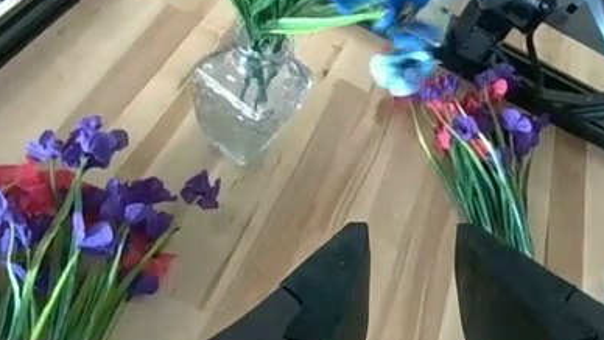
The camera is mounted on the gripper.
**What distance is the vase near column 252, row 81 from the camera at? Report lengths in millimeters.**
350

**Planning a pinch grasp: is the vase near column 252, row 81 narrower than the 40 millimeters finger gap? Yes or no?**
no

